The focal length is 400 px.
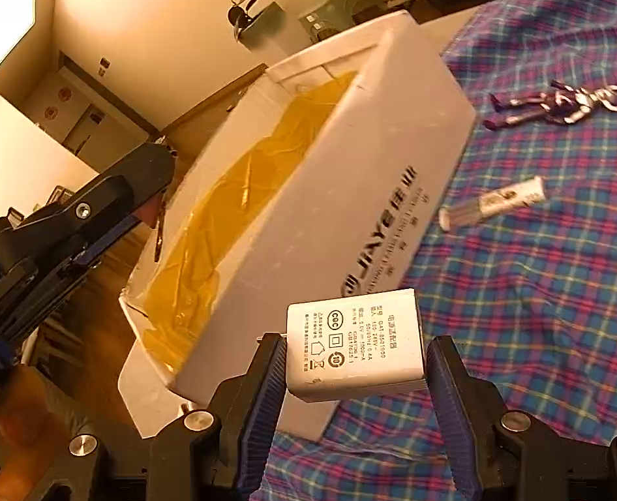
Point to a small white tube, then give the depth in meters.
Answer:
(491, 205), 0.256 meters

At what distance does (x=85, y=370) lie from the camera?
2526mm

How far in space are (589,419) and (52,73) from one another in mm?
6337

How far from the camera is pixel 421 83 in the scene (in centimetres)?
27.4

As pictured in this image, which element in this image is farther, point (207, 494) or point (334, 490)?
point (334, 490)

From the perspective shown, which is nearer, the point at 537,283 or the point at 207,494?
the point at 207,494

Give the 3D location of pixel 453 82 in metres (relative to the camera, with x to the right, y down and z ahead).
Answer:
(0.119, -0.141, 0.299)

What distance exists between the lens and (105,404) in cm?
198.2

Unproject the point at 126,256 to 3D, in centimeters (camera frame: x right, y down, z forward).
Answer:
(-152.4, 5.2, 310.5)

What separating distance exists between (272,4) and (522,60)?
7.215ft

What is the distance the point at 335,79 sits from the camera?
386 millimetres

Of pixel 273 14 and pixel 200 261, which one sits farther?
pixel 273 14

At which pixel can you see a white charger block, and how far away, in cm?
(353,346), 11.6 cm

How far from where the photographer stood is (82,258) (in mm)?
163

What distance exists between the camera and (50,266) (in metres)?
0.104

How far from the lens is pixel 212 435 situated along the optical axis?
0.258 feet

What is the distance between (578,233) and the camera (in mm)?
205

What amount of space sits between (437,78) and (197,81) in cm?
383.3

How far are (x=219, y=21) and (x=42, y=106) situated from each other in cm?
363.6
